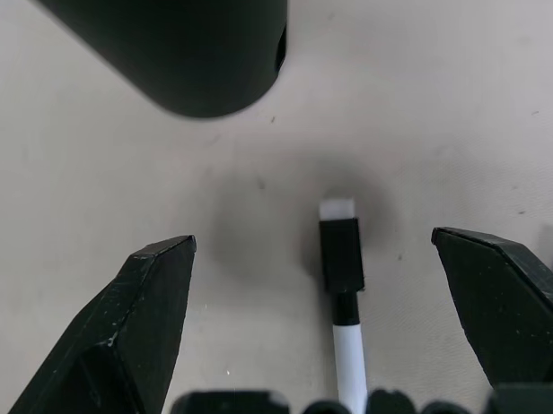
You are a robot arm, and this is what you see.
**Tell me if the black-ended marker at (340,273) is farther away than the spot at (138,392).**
yes

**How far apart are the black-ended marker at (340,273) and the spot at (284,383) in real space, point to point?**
about 4.1 cm

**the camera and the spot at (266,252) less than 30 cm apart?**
yes

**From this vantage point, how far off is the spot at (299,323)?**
about 11.7 cm

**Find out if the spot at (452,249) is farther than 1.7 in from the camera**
yes

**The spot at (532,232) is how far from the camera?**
about 12.1 cm

